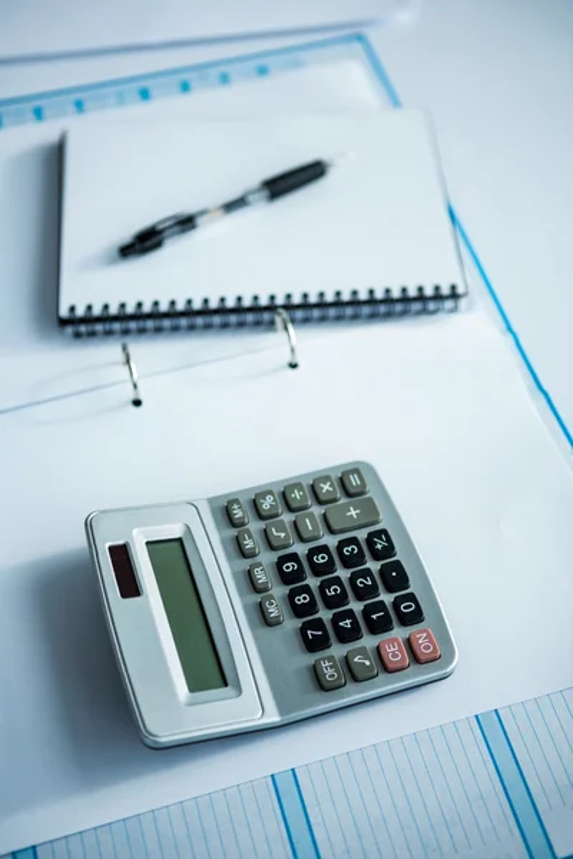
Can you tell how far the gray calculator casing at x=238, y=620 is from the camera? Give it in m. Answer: 0.610 m
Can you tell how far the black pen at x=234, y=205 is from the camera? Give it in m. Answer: 0.741 m
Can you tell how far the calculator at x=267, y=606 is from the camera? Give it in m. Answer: 0.611 m
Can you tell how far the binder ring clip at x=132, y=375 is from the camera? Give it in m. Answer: 0.682 m
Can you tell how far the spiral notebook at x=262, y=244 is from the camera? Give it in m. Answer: 0.731 m
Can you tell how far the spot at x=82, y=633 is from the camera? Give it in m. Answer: 0.618 m
